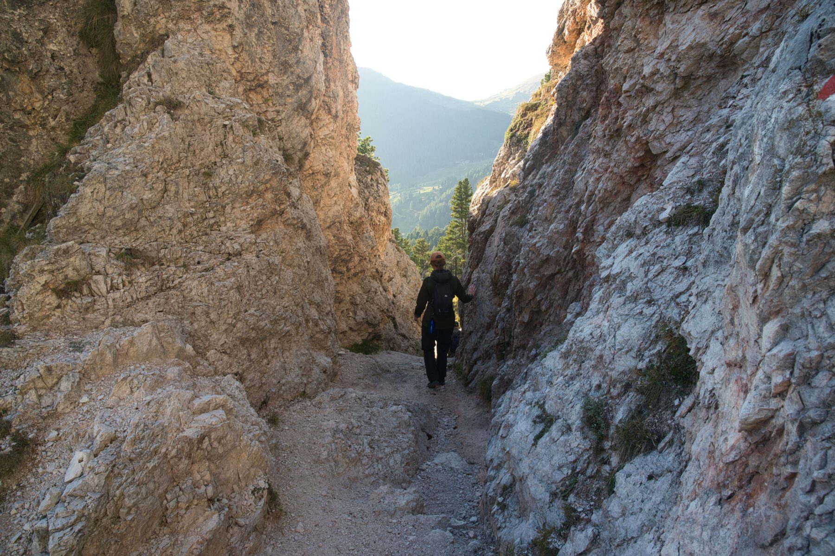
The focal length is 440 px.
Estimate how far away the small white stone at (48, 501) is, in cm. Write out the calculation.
Endpoints: (59, 488), (39, 514)
Actual size ≈ 42.0 cm
Apparent size = √((59 - 39)² + (514 - 488)²) = 33 px
Depth = focal length · actual size / apparent size = 440 · 42.0 / 33 = 560.0 cm
